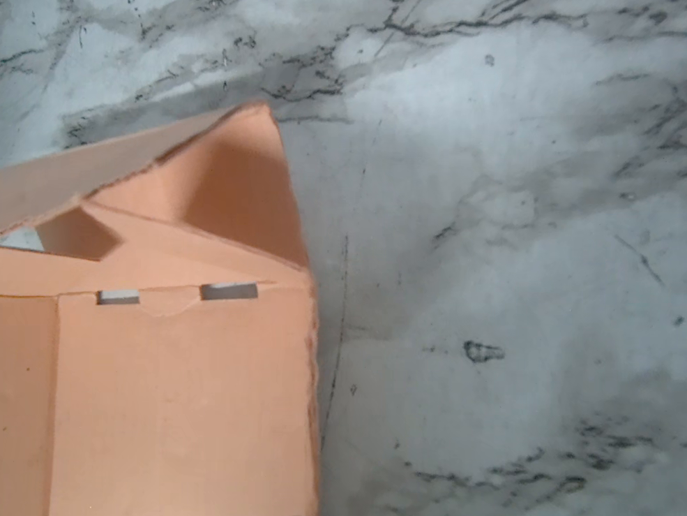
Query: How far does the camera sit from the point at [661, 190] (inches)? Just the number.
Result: 4.2
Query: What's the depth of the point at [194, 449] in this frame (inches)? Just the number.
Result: 5.1
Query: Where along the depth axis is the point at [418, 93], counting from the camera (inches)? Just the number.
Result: 5.1
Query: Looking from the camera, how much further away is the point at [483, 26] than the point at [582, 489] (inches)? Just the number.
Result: 1.0
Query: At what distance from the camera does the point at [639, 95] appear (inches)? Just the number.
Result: 4.4
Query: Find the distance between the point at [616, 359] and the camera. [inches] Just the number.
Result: 4.1
